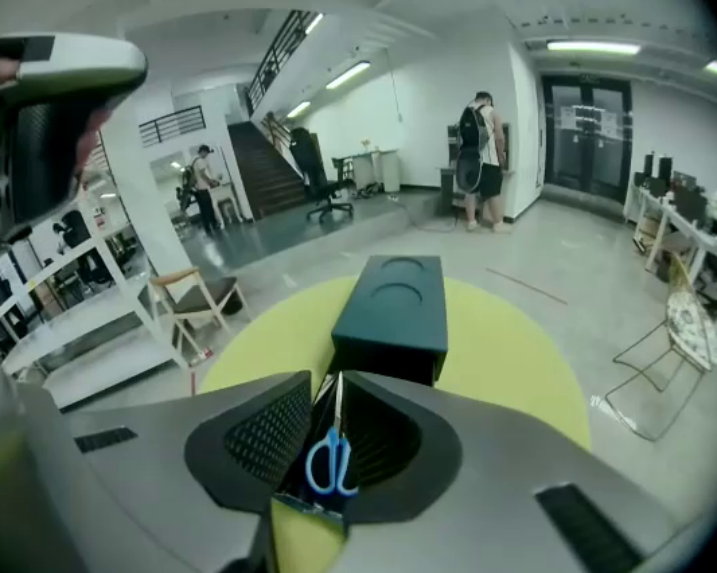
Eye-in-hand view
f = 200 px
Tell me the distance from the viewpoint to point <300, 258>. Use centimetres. 181
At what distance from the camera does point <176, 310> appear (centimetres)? 93
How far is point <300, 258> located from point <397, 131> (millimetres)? 2751
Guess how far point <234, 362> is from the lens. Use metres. 0.31
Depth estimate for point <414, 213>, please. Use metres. 2.49
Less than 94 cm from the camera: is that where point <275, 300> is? no
